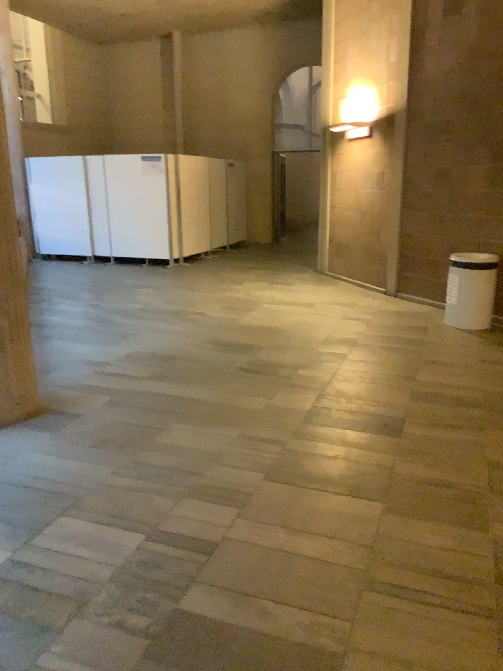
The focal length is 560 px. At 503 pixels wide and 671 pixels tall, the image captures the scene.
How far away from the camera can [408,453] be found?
10.1ft

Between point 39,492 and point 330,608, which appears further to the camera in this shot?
point 39,492

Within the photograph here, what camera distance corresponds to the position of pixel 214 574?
6.96 ft

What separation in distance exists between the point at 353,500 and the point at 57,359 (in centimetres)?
294

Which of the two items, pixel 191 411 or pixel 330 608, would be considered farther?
pixel 191 411

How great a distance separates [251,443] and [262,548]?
37.6 inches

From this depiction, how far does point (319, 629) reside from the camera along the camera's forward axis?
1.85 meters

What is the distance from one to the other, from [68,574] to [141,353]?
2745mm

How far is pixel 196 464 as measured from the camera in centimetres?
296

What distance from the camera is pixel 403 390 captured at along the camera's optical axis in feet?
13.1

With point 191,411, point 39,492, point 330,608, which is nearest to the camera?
point 330,608

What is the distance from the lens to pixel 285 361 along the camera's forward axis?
15.0 feet

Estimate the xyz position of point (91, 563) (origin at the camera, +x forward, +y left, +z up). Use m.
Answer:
(2.18, 0.62, -0.92)

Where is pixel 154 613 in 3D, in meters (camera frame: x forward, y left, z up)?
(1.93, 0.33, -0.99)

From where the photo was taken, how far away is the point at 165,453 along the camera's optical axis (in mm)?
3076

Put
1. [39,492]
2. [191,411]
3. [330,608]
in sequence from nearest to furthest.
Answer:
[330,608], [39,492], [191,411]

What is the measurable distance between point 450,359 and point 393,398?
1082 mm

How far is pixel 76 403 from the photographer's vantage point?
3.75 metres

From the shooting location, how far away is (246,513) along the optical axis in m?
2.51

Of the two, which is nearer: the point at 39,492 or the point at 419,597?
the point at 419,597

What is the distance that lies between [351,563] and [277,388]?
1.93m

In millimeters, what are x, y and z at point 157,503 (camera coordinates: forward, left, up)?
(2596, 434, -815)

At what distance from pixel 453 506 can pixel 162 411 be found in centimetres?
186
